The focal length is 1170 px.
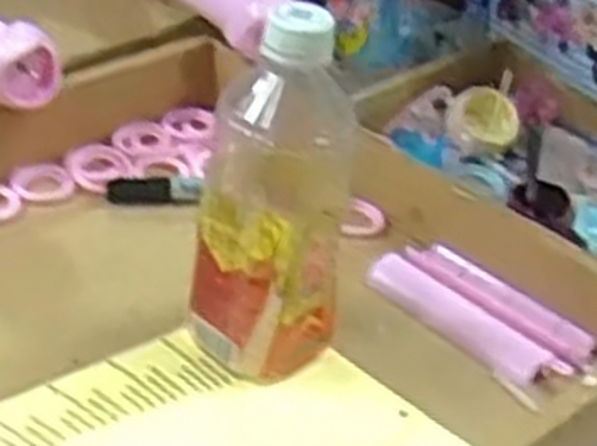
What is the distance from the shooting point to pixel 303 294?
569 millimetres

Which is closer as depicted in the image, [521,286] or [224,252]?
[224,252]

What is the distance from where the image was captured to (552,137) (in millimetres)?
819

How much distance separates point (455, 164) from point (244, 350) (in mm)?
251

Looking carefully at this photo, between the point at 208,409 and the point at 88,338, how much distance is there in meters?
0.084

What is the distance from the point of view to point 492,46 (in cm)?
83.6

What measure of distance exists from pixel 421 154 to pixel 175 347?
0.796ft

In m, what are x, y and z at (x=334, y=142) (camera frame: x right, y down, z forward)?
(0.016, -0.037, 0.545)

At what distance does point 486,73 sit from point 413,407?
332 mm

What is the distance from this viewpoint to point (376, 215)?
0.720 m

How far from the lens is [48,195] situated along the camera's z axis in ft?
2.284

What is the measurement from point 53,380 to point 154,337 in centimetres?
6.5

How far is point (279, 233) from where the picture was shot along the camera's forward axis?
53.6 cm

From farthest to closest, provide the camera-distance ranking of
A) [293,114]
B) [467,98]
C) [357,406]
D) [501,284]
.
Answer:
1. [467,98]
2. [501,284]
3. [357,406]
4. [293,114]

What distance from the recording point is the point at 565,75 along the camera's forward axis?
0.819 meters

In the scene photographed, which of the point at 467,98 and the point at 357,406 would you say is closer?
the point at 357,406

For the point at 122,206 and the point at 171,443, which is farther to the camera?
the point at 122,206

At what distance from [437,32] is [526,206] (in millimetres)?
187

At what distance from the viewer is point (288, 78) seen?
0.514m

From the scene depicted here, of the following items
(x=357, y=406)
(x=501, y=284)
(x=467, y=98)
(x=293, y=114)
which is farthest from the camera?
(x=467, y=98)

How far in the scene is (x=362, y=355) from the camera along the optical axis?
61.6 centimetres

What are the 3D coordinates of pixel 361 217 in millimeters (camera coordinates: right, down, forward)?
(38, -4, 721)

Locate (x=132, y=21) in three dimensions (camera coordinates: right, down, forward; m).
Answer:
(-0.132, -0.161, 0.927)
